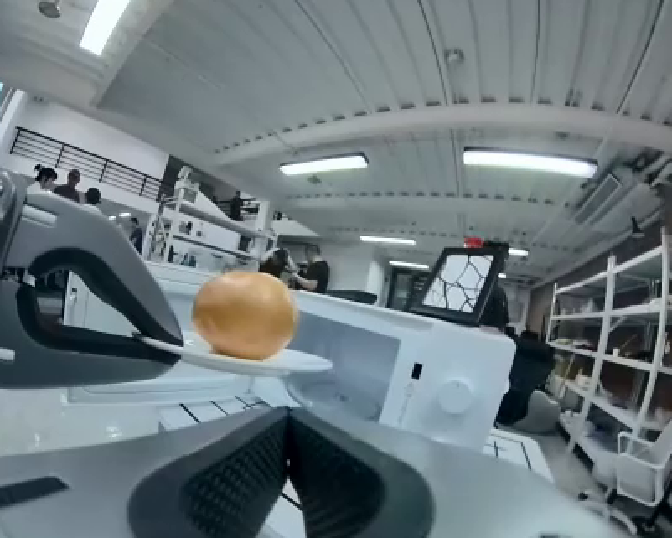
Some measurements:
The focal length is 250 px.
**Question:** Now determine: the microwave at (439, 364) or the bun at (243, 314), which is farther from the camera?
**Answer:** the microwave

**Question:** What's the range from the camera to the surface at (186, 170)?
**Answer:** 303 cm

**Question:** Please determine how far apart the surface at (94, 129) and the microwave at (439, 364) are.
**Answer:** 527 cm

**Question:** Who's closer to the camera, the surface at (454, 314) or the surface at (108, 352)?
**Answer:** the surface at (108, 352)

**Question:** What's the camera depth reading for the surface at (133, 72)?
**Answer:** 166 cm

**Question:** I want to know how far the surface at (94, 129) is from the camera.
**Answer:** 273 cm

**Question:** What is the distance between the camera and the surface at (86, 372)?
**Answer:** 8 cm

